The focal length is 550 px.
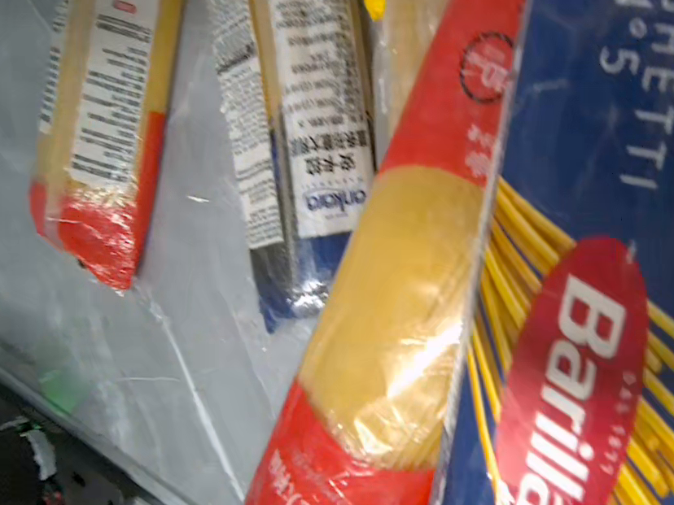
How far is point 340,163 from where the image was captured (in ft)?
0.82

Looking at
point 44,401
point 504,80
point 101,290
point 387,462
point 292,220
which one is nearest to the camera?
point 504,80

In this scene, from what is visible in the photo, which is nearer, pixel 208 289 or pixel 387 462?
pixel 387 462

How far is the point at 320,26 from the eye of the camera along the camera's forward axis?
25.0 centimetres

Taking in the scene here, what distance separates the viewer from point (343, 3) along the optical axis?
0.826 ft

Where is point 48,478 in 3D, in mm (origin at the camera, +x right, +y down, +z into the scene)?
(-200, 150, 414)

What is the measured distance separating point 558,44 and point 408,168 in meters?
0.07

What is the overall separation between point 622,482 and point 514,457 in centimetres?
2.7

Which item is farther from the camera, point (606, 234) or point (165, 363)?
point (165, 363)

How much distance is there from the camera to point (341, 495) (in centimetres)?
22.2

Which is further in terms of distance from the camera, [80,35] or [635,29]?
[80,35]

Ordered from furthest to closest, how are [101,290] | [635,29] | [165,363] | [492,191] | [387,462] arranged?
[101,290], [165,363], [387,462], [492,191], [635,29]

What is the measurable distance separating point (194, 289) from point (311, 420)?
0.14 m

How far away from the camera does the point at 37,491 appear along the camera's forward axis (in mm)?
406

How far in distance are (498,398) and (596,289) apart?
3.7cm

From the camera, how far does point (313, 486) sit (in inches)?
9.05

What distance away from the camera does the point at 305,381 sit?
241 millimetres

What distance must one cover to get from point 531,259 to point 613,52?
0.05 metres

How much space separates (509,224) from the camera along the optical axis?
0.14 m

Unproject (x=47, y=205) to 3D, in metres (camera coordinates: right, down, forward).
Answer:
(-0.169, -0.026, 0.354)

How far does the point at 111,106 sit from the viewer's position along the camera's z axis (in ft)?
1.10

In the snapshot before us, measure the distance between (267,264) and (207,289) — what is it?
79 mm

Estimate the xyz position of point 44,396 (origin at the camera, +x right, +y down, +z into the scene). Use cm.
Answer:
(-21.4, 10.2, 44.1)
